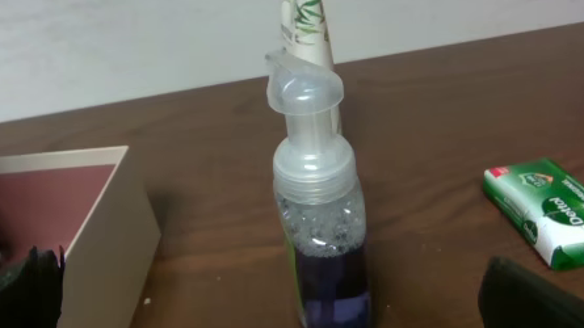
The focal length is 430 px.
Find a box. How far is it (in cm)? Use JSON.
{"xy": [61, 198], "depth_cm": 35.4}
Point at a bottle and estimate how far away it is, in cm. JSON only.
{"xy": [315, 175], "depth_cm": 19.3}
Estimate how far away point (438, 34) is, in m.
0.61
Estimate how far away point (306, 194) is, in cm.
19.5
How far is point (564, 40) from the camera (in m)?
0.59
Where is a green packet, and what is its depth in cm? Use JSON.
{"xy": [580, 234], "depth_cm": 27.1}
